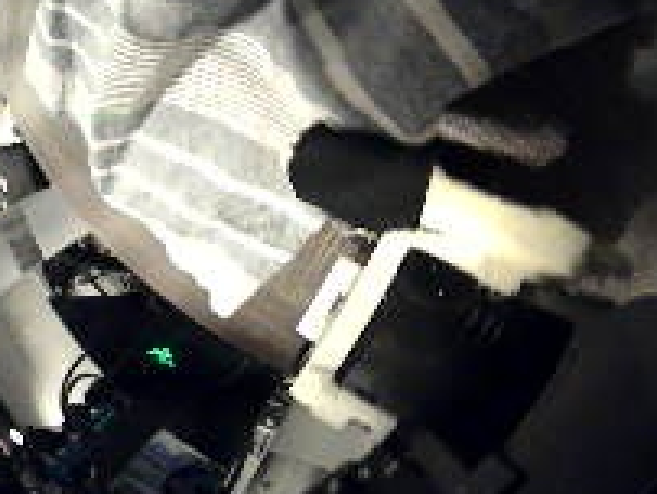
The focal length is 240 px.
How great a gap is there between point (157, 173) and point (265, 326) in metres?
0.079

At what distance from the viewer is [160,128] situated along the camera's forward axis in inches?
2.25

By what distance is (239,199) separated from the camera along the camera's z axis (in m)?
0.066

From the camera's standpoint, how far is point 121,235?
0.398 feet

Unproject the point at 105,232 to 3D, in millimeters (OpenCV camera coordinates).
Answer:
(-153, -1, 132)

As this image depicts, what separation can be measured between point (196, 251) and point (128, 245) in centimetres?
8.2

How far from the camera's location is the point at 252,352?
13.7 centimetres

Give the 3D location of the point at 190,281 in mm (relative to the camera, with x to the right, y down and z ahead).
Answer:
(-68, 20, 114)

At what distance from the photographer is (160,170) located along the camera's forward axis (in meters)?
0.067

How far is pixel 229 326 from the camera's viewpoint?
12.6 centimetres

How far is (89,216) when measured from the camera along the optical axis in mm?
133

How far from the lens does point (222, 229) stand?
0.075 m

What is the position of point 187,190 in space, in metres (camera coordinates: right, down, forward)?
(-0.045, -0.016, 0.069)

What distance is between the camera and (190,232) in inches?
3.17
